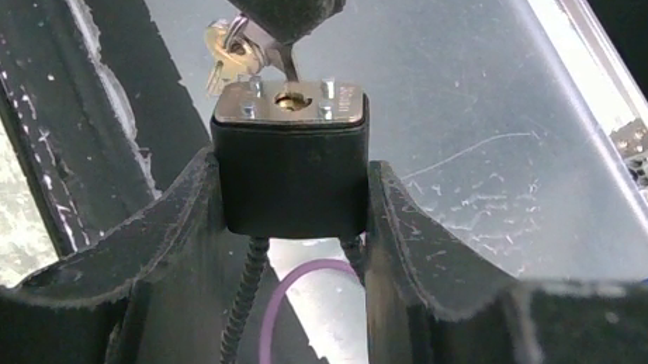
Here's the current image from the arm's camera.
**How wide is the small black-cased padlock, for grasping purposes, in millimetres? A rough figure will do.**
The width across the small black-cased padlock works out to 32 millimetres.

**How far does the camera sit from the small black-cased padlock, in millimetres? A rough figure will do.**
The photo places the small black-cased padlock at a depth of 124 millimetres.

